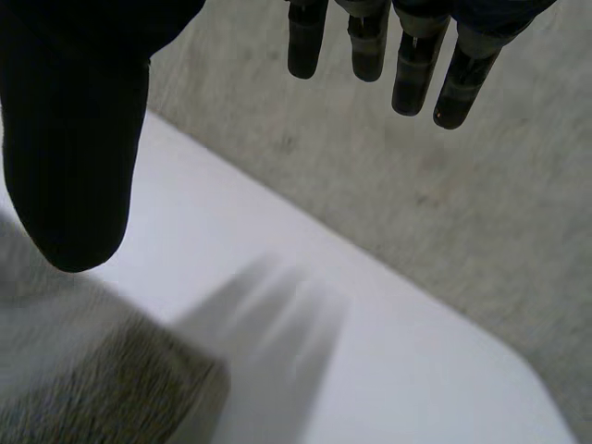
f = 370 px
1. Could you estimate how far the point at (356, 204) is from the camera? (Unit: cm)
about 52.1 cm
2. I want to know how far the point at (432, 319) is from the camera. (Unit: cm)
about 43.9 cm
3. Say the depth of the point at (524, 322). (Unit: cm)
about 48.9 cm
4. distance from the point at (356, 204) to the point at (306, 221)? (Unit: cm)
about 7.6 cm
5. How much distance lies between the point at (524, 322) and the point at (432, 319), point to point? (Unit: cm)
about 15.5 cm
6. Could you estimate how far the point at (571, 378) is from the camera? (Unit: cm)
about 48.7 cm
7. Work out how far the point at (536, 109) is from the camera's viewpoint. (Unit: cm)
about 43.1 cm
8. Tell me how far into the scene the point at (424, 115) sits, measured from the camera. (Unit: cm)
about 46.9 cm
